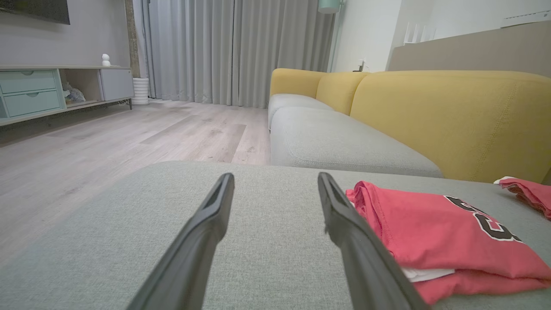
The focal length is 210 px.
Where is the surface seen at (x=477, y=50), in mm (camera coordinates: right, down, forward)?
(976, -549, 953)

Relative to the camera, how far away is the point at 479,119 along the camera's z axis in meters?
0.63

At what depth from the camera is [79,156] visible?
1251mm

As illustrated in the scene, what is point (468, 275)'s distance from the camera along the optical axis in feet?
0.68

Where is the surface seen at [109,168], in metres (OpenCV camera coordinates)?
(-0.929, 0.025, 1.152)

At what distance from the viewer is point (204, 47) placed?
10.818 feet

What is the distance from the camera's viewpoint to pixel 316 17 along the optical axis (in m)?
3.22

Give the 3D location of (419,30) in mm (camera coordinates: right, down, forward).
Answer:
(1124, -1041, 1576)

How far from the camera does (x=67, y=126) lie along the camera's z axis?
5.704 feet

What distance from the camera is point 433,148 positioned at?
2.630ft

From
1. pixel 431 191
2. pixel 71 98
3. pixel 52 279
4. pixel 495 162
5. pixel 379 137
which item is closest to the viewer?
pixel 52 279

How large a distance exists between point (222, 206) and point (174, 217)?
240 millimetres

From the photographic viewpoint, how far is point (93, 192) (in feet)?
3.06

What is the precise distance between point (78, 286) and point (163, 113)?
276.1 cm

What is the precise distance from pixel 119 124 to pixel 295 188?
2195mm

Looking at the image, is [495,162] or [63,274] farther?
[495,162]

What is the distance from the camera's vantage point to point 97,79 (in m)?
2.00

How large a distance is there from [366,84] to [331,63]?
212.5 centimetres

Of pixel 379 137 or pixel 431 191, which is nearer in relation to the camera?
pixel 431 191

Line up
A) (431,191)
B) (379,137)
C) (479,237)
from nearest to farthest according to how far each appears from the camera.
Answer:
(479,237)
(431,191)
(379,137)

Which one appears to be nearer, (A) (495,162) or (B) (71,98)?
(A) (495,162)

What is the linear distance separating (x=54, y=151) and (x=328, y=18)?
3.70m

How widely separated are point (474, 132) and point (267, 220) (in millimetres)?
763
